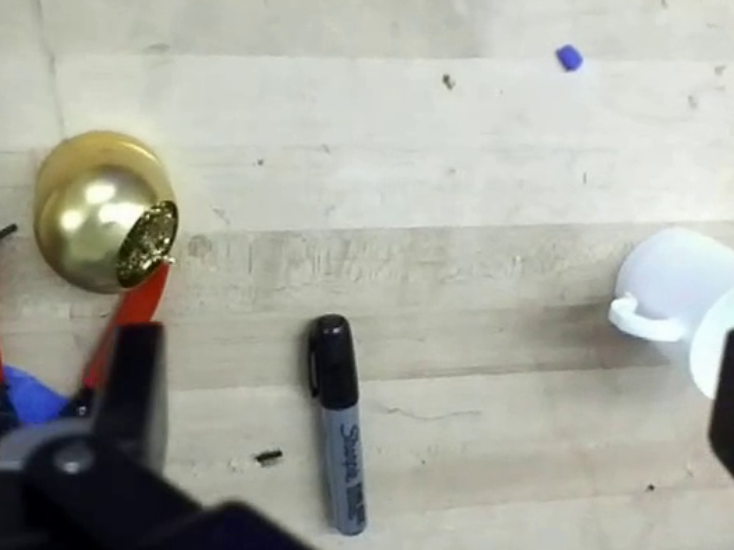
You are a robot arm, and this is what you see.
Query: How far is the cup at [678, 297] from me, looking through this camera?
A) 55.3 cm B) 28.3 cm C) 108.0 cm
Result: A
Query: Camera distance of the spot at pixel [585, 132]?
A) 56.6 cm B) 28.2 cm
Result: A
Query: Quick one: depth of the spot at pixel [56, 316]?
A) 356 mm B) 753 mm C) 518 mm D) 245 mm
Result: C
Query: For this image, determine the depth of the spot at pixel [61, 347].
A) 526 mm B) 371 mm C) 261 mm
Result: A
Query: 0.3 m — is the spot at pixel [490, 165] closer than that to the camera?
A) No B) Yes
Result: A
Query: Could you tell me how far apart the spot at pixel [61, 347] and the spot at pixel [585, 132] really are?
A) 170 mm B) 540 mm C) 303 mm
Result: C
